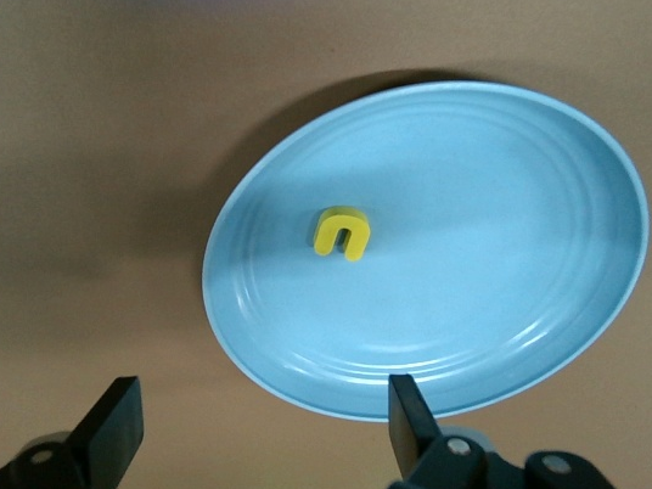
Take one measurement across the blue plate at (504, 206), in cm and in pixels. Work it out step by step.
True size ≈ 18.9 cm
Edges: (204, 268), (647, 232)
Apparent size = √((647 - 204)² + (268 - 232)²) = 444 px
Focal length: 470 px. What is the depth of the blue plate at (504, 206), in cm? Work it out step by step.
Distance from the camera = focal length × true size / apparent size = 470 × 18.9 / 444 = 20.0 cm
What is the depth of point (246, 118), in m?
0.192
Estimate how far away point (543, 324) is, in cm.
24.5
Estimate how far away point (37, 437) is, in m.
0.311
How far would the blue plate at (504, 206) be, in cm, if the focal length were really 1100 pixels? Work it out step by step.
Distance from the camera = focal length × true size / apparent size = 1100 × 18.9 / 444 = 46.8 cm
